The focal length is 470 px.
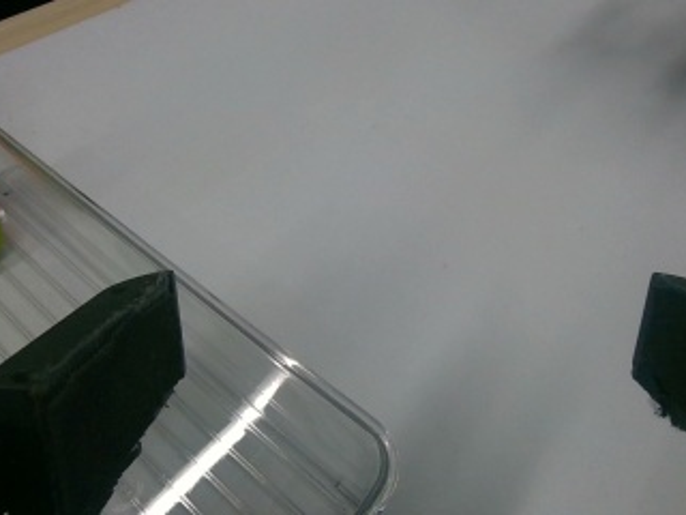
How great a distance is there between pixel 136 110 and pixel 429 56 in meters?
0.191

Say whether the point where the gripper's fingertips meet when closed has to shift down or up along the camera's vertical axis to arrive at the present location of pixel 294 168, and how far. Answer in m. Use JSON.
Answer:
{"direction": "up", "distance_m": 0.055}

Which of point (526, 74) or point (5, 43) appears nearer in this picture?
point (526, 74)

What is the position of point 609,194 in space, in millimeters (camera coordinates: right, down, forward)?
(139, -33, 234)

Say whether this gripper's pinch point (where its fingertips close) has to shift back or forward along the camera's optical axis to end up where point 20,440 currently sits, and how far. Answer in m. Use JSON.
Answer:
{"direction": "back", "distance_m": 0.057}

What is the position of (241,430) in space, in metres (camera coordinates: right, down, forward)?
(-0.036, 0.062, 0.167)

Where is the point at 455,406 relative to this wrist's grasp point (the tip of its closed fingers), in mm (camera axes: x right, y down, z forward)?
(27, 48, 58)

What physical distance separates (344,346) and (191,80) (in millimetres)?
210

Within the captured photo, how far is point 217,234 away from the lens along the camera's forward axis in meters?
0.222

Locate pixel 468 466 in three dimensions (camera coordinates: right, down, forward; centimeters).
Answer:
(4.3, 7.2, 15.8)

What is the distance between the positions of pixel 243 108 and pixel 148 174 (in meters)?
0.070

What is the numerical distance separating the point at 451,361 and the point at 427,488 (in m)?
0.048

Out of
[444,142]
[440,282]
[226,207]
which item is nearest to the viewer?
[440,282]

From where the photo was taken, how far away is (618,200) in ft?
0.760

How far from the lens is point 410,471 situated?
15.8 centimetres

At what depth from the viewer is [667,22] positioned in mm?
340

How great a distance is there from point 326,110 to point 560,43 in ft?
0.595

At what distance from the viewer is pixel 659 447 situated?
160 mm

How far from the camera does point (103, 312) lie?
0.234 feet

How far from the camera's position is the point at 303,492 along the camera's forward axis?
15.4 cm

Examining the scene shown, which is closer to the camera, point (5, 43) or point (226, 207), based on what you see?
point (226, 207)

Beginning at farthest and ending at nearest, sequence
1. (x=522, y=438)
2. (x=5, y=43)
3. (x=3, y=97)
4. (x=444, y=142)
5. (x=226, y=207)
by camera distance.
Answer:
1. (x=5, y=43)
2. (x=3, y=97)
3. (x=444, y=142)
4. (x=226, y=207)
5. (x=522, y=438)

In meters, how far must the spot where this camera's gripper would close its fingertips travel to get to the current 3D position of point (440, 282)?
0.095

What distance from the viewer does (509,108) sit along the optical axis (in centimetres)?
27.8

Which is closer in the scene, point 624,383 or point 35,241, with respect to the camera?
point 624,383

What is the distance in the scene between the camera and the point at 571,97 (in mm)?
284

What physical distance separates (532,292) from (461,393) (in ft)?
0.192
